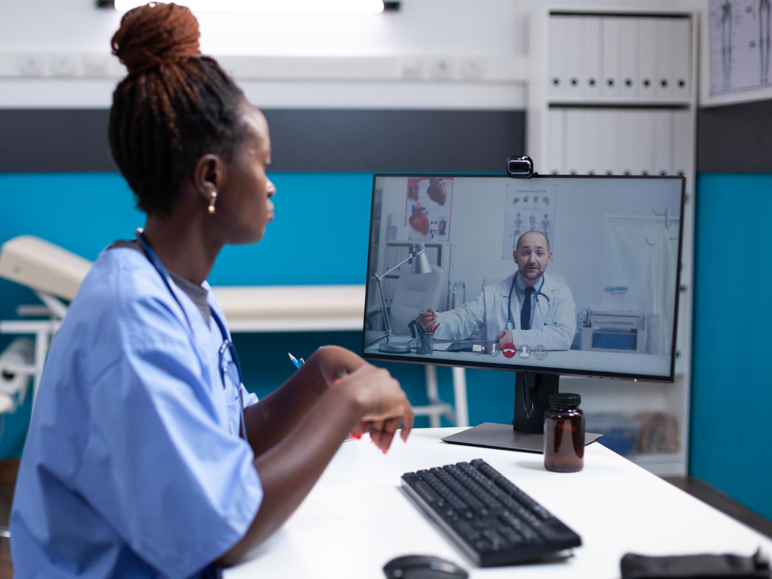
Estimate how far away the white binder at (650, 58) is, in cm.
307.4
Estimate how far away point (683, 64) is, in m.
3.09
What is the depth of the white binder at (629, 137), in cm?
310.2
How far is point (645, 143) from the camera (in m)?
3.10
